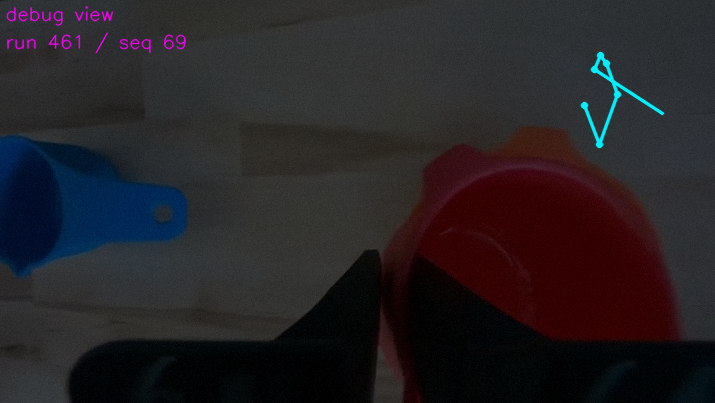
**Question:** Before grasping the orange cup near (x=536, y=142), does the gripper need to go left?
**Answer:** no

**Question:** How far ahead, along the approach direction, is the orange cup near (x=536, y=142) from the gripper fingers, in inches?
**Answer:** In the gripper's forward direction, the gap from the tips to the orange cup near (x=536, y=142) measures 2.7 in.

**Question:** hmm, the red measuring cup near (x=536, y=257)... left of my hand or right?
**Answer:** From the hand's current position, the red measuring cup near (x=536, y=257) is to the right.

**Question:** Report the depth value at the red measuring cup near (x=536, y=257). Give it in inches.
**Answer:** The distance from the camera to the red measuring cup near (x=536, y=257) comes out to 5.4 in.

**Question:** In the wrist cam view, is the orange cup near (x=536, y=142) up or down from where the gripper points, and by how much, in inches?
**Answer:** Looking through the wrist camera, the vertical separation between the gripper's forward line and the orange cup near (x=536, y=142) is 1.0 in up.

